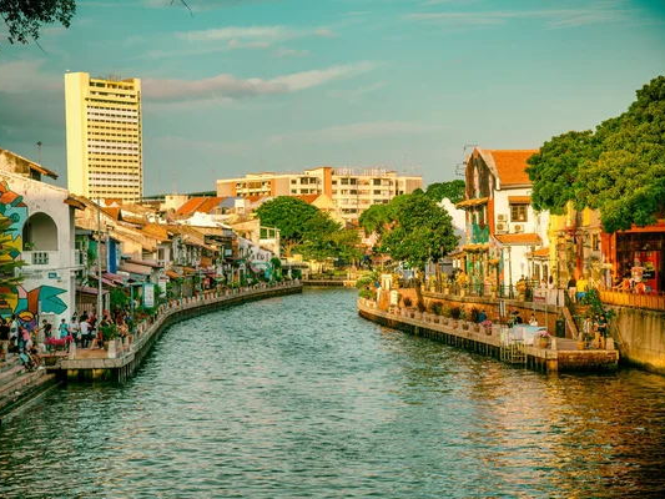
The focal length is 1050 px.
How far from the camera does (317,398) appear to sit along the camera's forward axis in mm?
44120

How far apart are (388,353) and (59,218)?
67.2 ft

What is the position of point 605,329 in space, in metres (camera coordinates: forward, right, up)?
(49.98, 13.00, -3.83)

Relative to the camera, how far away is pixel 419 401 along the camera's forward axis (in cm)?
4318

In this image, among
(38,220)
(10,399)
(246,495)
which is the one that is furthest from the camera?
(38,220)

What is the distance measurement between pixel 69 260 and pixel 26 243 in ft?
7.89

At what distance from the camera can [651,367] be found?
1826 inches

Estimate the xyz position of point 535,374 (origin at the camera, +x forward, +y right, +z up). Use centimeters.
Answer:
(4905, 950, -586)

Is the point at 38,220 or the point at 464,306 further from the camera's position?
the point at 464,306

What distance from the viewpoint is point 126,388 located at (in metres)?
45.9

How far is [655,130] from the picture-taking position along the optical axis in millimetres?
45715

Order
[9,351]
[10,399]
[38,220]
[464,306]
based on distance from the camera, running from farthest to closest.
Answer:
[464,306], [38,220], [9,351], [10,399]

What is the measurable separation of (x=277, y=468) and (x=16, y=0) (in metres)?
15.5

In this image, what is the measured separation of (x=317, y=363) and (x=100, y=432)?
74.5ft

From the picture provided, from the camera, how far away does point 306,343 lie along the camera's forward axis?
228 feet

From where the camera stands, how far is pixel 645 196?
45.0m

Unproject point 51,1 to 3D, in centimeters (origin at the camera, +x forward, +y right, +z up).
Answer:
(2279, -614, 541)

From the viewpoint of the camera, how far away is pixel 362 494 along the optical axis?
91.9 feet

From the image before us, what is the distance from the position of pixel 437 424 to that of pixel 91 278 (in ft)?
113

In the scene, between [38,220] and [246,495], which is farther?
[38,220]

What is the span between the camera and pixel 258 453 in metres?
32.9

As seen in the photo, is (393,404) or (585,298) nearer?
(393,404)

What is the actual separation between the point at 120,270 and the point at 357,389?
3674cm
